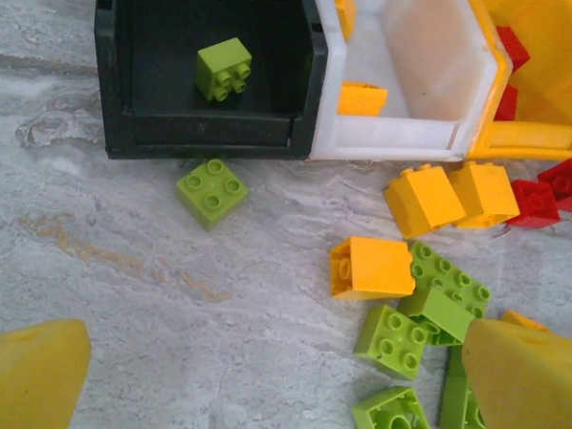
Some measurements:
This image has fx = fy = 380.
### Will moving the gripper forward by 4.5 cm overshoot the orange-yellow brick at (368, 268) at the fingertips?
no

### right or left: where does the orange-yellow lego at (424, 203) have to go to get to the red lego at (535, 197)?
right

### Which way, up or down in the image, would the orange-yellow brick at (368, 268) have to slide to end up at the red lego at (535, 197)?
up

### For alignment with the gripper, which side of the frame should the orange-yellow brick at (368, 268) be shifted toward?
left

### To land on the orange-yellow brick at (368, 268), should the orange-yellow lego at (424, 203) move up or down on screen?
down

